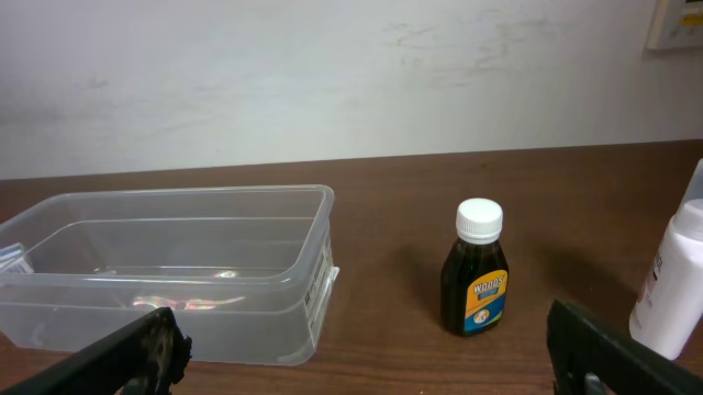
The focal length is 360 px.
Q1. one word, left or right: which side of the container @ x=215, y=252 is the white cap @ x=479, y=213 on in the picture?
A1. right

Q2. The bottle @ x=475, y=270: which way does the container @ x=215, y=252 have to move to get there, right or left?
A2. right

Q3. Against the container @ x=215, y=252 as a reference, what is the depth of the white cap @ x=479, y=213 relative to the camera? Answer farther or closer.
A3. closer

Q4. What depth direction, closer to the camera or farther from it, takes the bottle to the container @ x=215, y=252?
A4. farther

